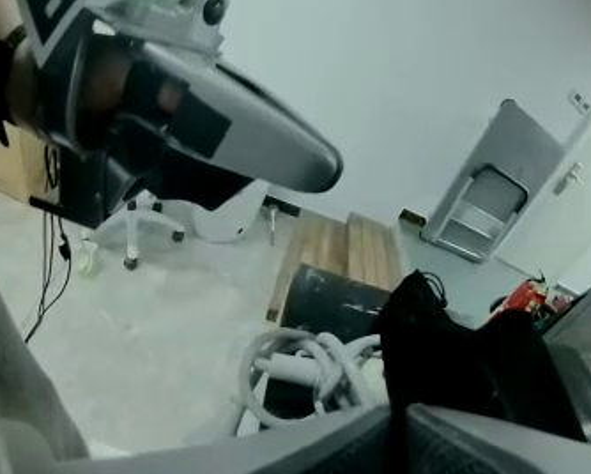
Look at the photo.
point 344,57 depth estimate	1513 mm
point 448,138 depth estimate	1589 mm
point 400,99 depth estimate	1555 mm
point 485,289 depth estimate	1558 mm
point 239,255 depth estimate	1582 mm
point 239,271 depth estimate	1491 mm
